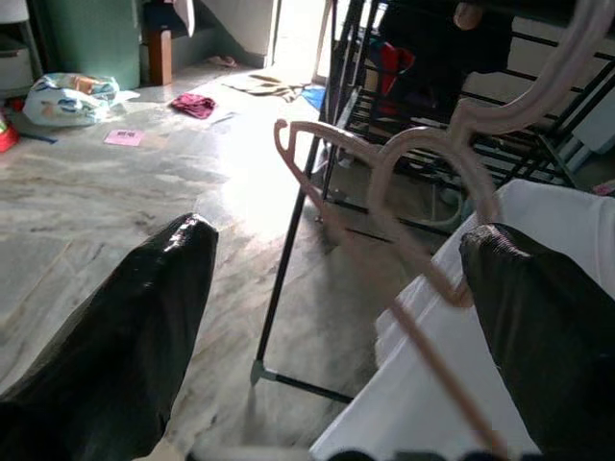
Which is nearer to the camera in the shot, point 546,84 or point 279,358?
point 546,84

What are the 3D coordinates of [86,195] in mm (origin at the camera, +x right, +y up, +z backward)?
(-757, 105, -1364)

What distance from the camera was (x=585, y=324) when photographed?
0.204ft

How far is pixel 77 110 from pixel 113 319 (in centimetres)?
192.5

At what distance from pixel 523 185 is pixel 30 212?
1.42 m

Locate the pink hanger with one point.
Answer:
[423, 155]

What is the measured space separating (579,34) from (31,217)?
4.775ft

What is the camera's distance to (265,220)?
1.44 meters

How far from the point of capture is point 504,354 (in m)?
0.08

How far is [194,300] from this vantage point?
0.09 metres

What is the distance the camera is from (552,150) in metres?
0.99

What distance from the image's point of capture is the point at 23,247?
113.0 cm

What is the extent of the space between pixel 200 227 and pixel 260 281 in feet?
3.68

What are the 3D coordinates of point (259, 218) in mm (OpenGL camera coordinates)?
(-167, 27, -1440)

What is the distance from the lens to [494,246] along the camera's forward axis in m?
0.09

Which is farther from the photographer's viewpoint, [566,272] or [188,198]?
[188,198]

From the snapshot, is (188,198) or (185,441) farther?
(188,198)

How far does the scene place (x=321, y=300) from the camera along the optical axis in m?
1.18
